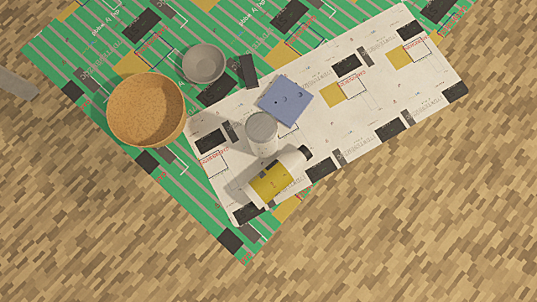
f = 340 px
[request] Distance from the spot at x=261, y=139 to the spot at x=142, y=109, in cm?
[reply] 30
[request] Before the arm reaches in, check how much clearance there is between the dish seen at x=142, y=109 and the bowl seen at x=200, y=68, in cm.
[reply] 3
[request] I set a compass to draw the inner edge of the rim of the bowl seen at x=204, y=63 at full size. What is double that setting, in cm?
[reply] 8
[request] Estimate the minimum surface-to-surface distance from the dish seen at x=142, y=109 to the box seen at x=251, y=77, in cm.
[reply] 12
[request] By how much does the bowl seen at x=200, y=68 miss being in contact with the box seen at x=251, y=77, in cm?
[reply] 3
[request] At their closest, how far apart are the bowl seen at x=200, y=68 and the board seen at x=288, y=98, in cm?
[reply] 9
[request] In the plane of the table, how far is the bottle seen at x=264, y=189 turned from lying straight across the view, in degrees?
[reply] 40
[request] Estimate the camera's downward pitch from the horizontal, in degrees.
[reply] 78
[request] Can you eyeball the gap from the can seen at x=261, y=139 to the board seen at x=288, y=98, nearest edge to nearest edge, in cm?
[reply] 3
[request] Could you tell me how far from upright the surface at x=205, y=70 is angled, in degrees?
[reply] 90
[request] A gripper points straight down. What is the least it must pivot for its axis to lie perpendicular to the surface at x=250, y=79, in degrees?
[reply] 0
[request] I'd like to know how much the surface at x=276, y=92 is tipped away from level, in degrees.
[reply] 0
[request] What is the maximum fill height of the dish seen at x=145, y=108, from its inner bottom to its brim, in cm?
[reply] 5
